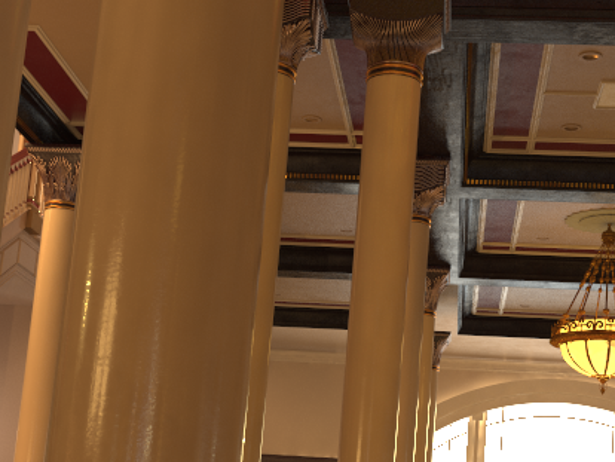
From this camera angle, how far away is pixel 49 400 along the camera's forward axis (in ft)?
37.9

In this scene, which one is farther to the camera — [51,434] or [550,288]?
[550,288]

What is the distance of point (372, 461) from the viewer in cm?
765

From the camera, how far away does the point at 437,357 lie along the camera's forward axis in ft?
63.8

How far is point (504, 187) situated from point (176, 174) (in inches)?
404

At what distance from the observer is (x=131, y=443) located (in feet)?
7.05

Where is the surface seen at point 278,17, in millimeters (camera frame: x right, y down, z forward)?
(-56, -401, 2488)

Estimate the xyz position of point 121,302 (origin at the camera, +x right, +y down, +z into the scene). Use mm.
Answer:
(-314, 124, 2218)

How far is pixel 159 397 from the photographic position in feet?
7.12

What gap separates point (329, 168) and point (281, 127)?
4193 mm

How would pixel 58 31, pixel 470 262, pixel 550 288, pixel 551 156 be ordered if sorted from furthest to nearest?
pixel 550 288
pixel 470 262
pixel 551 156
pixel 58 31

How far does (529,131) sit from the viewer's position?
11.6 metres

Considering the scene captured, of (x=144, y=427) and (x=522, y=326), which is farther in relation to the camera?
(x=522, y=326)

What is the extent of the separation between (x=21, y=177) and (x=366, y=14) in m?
9.32

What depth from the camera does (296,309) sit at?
1982 cm

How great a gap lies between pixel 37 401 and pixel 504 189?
15.6 ft

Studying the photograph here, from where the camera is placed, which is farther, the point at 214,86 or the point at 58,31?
the point at 58,31

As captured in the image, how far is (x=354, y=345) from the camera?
7.89 meters

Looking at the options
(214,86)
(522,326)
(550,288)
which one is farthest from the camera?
(522,326)

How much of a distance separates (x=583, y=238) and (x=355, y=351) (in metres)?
7.68

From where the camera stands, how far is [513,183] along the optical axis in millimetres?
12305

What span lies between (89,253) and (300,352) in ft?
73.2

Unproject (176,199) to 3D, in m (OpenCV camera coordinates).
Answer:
(-0.23, -0.05, 2.26)
